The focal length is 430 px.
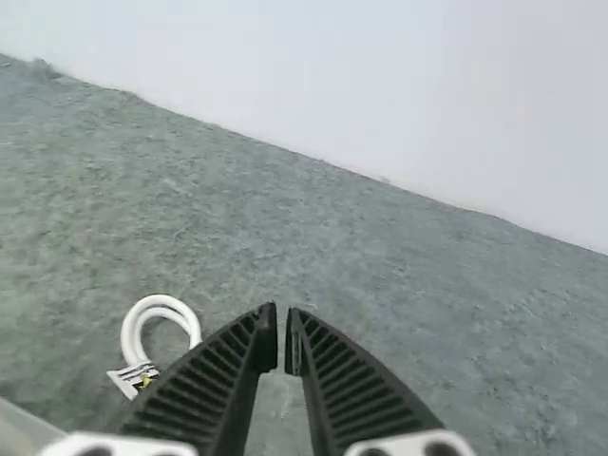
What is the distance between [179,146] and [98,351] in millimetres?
207

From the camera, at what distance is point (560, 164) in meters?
0.371

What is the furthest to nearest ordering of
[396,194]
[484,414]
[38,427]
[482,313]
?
1. [396,194]
2. [482,313]
3. [484,414]
4. [38,427]

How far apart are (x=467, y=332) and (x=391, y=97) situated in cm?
20.9

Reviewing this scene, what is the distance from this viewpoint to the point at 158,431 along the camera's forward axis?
0.080m

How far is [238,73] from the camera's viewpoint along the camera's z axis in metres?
0.407

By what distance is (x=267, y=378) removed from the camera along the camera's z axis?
0.242 m

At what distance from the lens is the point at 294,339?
0.382ft

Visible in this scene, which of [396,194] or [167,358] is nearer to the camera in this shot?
[167,358]

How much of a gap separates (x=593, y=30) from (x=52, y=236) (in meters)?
0.404

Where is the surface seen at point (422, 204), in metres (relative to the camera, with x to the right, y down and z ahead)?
(0.101, -0.022, 0.397)

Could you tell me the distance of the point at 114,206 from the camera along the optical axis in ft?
1.039

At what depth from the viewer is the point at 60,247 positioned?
28.0 centimetres

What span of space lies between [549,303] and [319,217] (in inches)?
7.50

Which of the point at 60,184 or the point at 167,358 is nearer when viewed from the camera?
the point at 167,358

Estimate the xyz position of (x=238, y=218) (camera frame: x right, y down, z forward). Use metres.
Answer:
(-0.057, -0.007, 0.331)

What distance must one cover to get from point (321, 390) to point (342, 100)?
33.7 centimetres

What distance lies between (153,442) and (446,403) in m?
0.219

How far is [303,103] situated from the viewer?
1.329 feet

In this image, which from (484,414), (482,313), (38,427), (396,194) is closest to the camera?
(38,427)

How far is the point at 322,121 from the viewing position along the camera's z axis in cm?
40.9

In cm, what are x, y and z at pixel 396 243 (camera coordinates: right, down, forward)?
(6.8, 1.2, 34.7)
